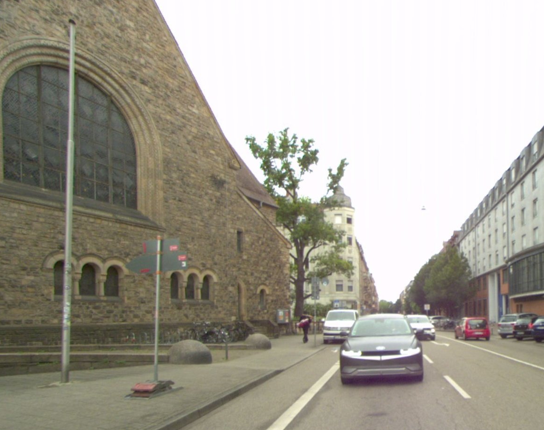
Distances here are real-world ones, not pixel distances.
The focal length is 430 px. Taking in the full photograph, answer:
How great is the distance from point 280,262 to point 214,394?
23819 mm

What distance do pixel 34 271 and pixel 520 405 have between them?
18.6 m

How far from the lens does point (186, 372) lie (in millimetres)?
12396

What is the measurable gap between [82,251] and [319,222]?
3316 centimetres

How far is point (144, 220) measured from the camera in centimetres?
2423

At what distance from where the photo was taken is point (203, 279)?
25.6 m

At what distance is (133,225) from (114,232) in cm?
99

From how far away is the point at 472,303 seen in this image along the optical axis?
6405cm

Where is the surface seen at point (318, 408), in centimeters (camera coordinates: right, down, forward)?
(79, 351, 752)

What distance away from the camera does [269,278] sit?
31431 millimetres

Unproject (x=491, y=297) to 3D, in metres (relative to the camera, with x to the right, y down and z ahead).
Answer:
(30.17, 10.53, 53.60)

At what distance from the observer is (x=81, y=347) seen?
20000 millimetres

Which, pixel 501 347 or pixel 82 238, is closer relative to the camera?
pixel 501 347

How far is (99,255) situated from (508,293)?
141 ft

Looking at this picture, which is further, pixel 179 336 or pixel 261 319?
pixel 261 319

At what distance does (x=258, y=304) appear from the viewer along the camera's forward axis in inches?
1185

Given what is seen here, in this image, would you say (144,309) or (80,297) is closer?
(80,297)

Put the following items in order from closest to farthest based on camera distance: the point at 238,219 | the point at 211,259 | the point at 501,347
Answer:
the point at 501,347 → the point at 211,259 → the point at 238,219

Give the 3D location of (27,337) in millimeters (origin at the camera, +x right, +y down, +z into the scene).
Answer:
(-8805, 4819, 18735)

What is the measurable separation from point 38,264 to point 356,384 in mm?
14678

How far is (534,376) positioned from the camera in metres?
9.45

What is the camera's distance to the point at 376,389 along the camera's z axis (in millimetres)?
8728

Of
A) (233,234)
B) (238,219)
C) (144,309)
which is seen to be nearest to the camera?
(144,309)
